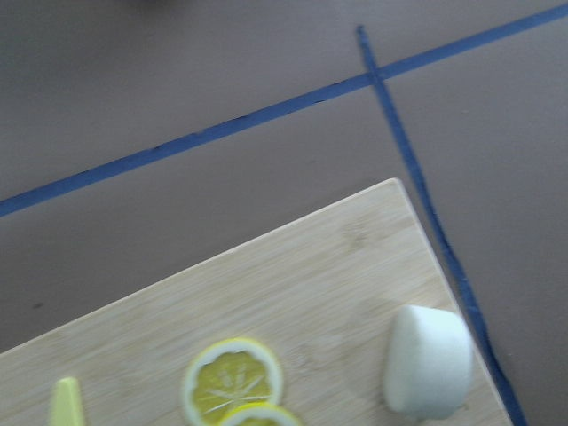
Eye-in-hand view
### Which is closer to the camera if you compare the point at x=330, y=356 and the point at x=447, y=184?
The point at x=330, y=356.

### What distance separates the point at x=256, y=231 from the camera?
Roughly 28.1 cm.

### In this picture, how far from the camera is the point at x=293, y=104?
Roughly 29.6 cm.

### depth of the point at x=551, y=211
Roughly 30.5 cm.

